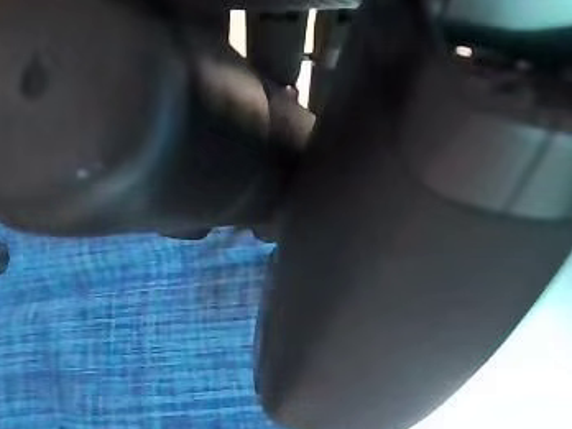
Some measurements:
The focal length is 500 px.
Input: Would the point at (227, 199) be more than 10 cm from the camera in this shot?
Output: no
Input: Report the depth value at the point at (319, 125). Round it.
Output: 7 cm, roughly.
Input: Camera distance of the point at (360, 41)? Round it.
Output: It's roughly 6 cm from the lens.
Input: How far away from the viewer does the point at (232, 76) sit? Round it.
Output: I'd estimate 6 cm.
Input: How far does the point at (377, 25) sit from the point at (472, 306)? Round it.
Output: It comes to 4 cm.
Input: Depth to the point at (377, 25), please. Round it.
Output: Estimated at 6 cm.
